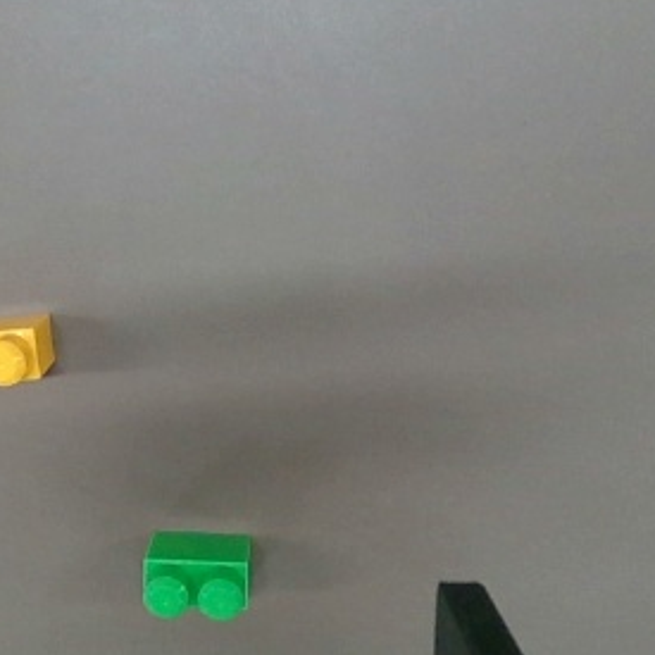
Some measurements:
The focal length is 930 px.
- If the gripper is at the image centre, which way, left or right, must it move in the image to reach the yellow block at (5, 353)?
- left
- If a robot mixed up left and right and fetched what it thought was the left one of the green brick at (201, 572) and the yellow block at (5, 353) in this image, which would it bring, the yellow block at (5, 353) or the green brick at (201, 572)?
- the green brick
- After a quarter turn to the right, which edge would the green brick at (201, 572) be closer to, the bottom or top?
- top
